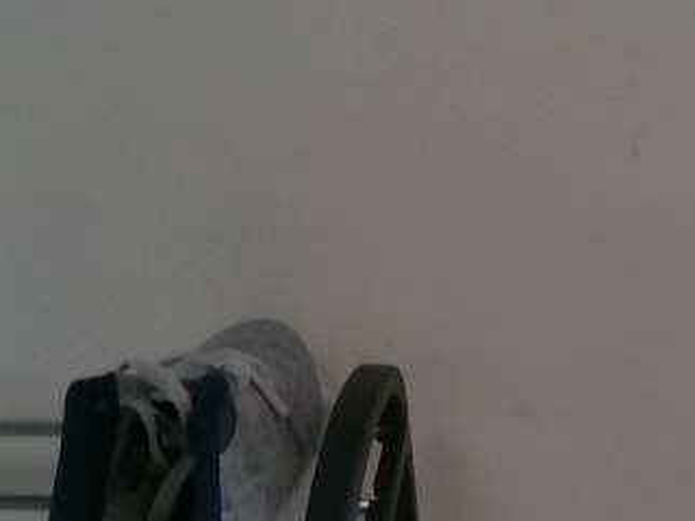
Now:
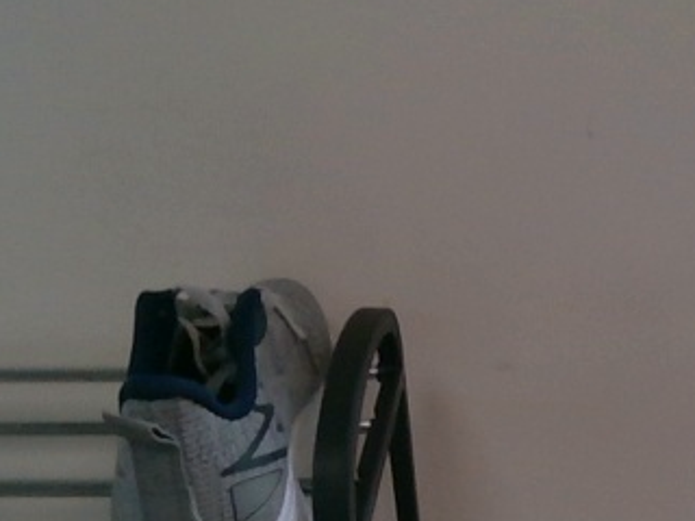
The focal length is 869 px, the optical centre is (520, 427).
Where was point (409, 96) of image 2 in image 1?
[418, 112]
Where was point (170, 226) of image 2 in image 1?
[134, 259]
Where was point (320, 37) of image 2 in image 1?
[310, 40]
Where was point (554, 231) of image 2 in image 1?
[589, 270]
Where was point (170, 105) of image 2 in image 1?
[129, 118]
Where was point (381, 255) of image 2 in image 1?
[383, 295]
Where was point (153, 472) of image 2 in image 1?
out of view
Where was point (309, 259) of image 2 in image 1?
[298, 298]
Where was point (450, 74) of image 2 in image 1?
[469, 86]
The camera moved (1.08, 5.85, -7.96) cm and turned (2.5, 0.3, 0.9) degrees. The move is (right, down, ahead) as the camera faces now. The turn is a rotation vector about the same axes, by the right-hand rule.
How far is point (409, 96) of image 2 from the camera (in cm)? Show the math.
Match in image 1: (418, 112)
Lens distortion: small
Corrected for the turn = (418, 112) rotated by (-2.5, -0.3, -0.9) degrees = (410, 156)
Shift in y = 156 − 96 = 60 px
Pixels from centre = 156 − 427 = -271 px
Depth = (focal length × move down − pixels from centre × move ahead) ÷ shift = (869 × 5.85 − (-271) × (-7.96)) ÷ 60 = (5083.65 − 2157.16) ÷ 60 = 2926.49 ÷ 60 = 48.8 cm
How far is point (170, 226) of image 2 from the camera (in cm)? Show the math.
Match in image 1: (134, 259)
Lens distortion: small
Corrected for the turn = (134, 259) rotated by (-2.5, -0.3, -0.9) degrees = (129, 304)
Shift in y = 304 − 226 = 78 px
Pixels from centre = 304 − 427 = -123 px
Depth = (focal length × move down − pixels from centre × move ahead) ÷ shift = (869 × 5.85 − (-123) × (-7.96)) ÷ 78 = (5083.65 − 979.08) ÷ 78 = 4104.57 ÷ 78 = 52.6 cm
